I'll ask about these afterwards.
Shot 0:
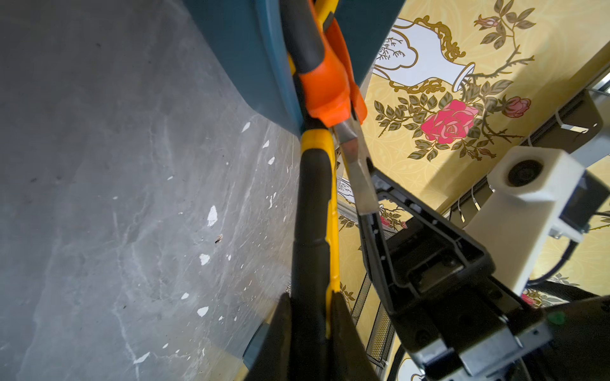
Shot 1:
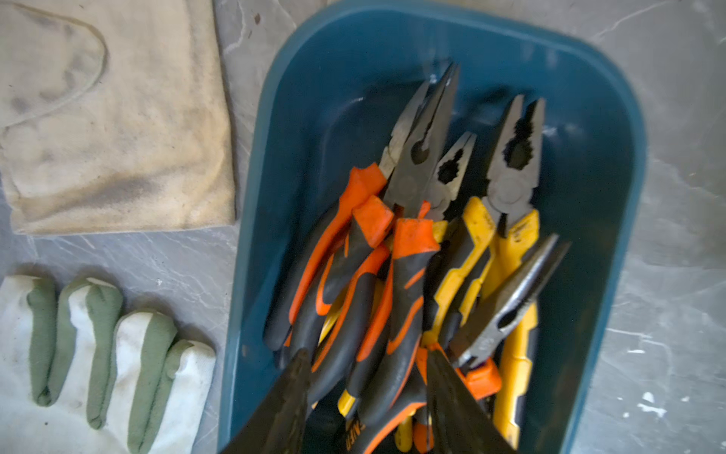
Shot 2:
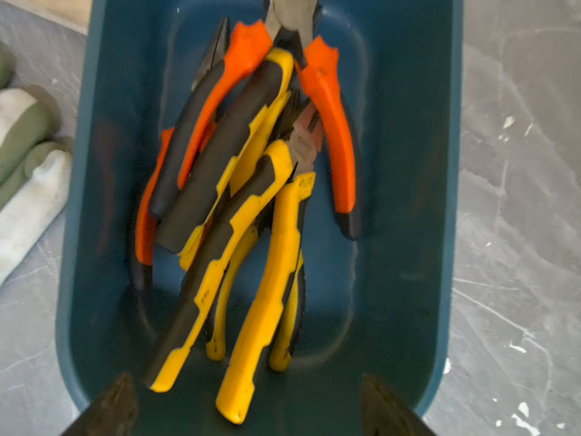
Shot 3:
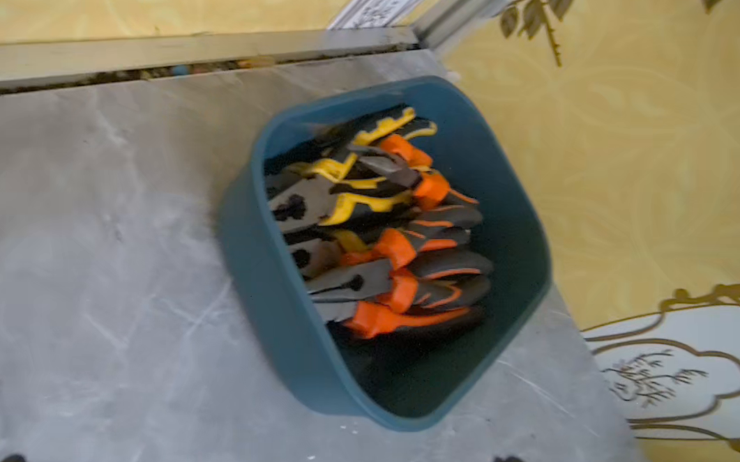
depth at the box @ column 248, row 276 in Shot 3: 24 cm
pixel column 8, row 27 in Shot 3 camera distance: 21 cm
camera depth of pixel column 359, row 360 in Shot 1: 13 cm
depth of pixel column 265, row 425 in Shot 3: 24 cm
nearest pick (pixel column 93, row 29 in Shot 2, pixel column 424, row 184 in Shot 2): pixel column 93, row 29 in Shot 2
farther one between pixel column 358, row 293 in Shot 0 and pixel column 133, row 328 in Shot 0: pixel column 358, row 293 in Shot 0
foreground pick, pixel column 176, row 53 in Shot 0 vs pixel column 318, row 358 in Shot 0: pixel column 318, row 358 in Shot 0
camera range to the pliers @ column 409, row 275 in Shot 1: 12 cm
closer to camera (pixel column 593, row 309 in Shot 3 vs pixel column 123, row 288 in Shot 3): pixel column 123, row 288 in Shot 3
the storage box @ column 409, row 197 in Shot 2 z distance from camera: 16 cm
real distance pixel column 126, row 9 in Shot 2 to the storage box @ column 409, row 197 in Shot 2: 16 cm
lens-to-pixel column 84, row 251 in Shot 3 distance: 20 cm
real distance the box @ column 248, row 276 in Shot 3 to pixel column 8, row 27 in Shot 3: 18 cm
